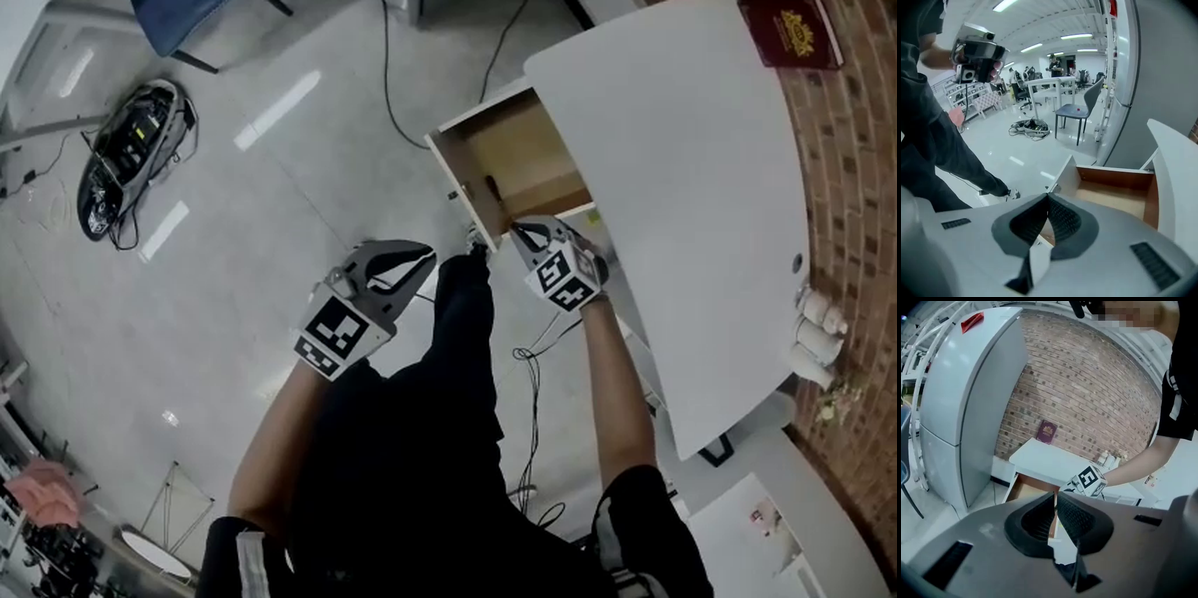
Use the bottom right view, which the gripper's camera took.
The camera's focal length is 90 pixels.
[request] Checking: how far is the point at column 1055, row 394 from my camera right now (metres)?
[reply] I'd estimate 0.810 metres.
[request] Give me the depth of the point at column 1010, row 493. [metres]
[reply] It's 0.412 metres away.
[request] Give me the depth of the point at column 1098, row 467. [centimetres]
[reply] 89.7 centimetres from the camera.
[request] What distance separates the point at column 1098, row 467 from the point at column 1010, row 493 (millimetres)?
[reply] That's roughly 900 millimetres.
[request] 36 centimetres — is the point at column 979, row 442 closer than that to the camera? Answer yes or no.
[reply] No
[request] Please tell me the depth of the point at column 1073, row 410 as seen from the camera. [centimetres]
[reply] 86.3 centimetres or so.
